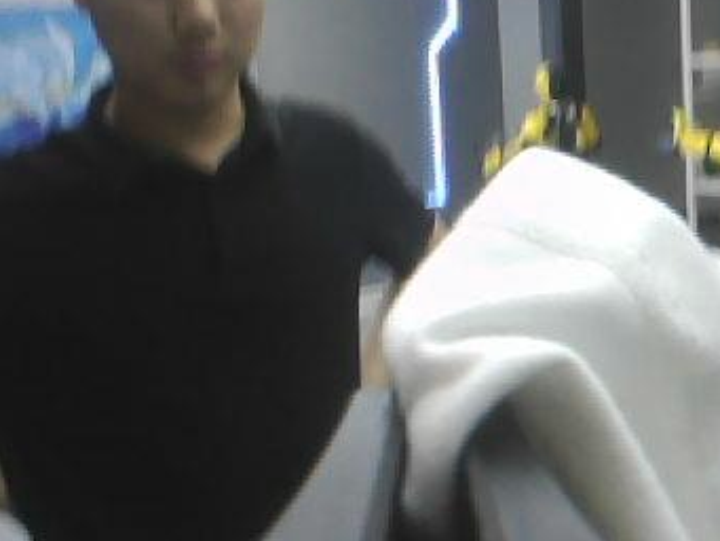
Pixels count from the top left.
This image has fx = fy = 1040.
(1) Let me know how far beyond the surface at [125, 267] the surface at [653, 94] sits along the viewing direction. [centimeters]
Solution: ~367 cm
